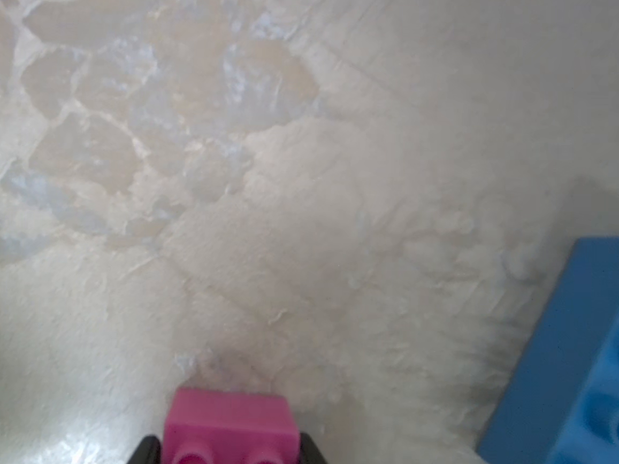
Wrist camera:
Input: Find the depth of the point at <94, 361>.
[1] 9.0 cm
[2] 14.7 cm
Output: 1
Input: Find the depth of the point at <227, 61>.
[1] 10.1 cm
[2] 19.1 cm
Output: 1
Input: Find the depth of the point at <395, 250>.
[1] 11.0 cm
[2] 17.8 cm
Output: 1
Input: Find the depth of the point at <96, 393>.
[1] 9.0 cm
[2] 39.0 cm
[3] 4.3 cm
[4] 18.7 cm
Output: 1
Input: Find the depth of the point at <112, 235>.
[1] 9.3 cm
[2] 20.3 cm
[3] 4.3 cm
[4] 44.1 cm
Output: 1
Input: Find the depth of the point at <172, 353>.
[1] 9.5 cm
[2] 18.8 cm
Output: 1
